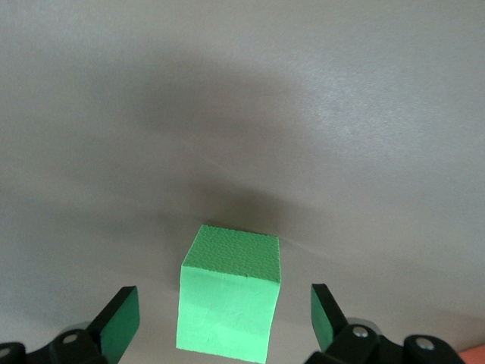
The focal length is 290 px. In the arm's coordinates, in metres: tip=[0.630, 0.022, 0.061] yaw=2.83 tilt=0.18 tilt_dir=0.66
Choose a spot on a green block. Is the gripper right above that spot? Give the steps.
Green block: at (227, 299)
Where the gripper would land: (228, 277)
Gap right in the picture ~ -0.001 m
Gap up in the picture ~ -0.016 m
Picture right, in the arm's axes = (cos(yaw), sin(yaw)) = (cos(2.83), sin(2.83)) = (-0.952, 0.307)
Picture up, in the arm's axes = (-sin(yaw), cos(yaw)) = (-0.307, -0.952)
Move = gap right * picture right + gap up * picture up = -0.001 * (-0.952, 0.307) + (-0.016) * (-0.307, -0.952) = (0.006, 0.015) m
Target = tip + move = (0.630, 0.022) + (0.006, 0.015) = (0.636, 0.037) m
Length of the move = sqrt(0.006**2 + 0.015**2) = 0.016 m
Lined up (within 0.02 m)? 0.016 < 0.02, so yes
